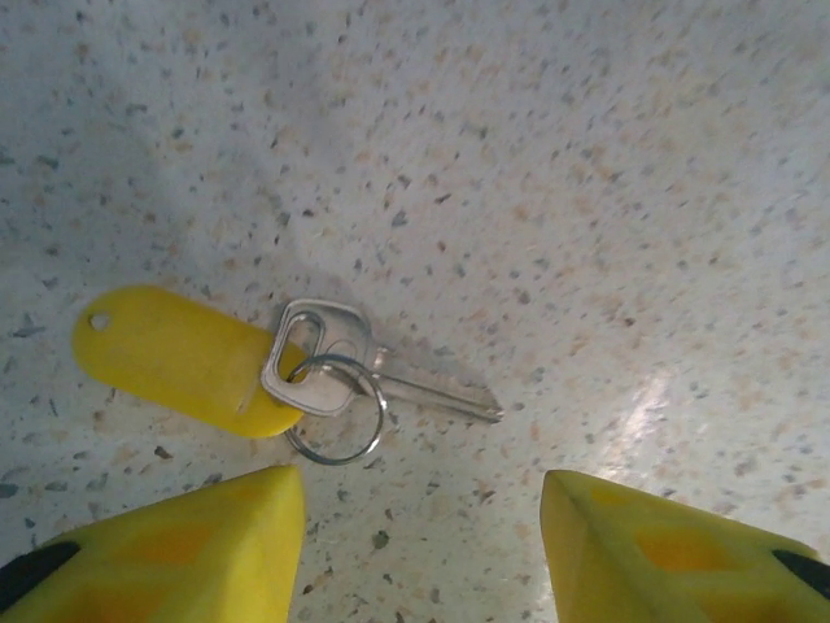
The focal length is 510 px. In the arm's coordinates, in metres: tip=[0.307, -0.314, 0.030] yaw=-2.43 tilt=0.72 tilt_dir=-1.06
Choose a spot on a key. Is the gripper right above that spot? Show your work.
Key: pixel (415, 388)
Going straight down, the gripper lands at: (410, 486)
Offset right in the image ~ 0.001 m
Offset up in the image ~ 0.021 m
Image right, in the arm's axes = (cos(yaw), sin(yaw)) = (cos(-2.43), sin(-2.43)) = (-0.757, -0.653)
Image up, in the arm's axes = (-sin(yaw), cos(yaw)) = (0.653, -0.757)
Move = offset right * image right + offset up * image up = 0.001 * (-0.757, -0.653) + 0.021 * (0.653, -0.757) = (0.013, -0.017) m
Target = tip + move = (0.307, -0.314) + (0.013, -0.017) = (0.320, -0.331) m
Length of the move = sqrt(0.013**2 + (-0.017)**2) = 0.021 m
Lined up (within 0.02 m)? 0.021 >= 0.02, so no
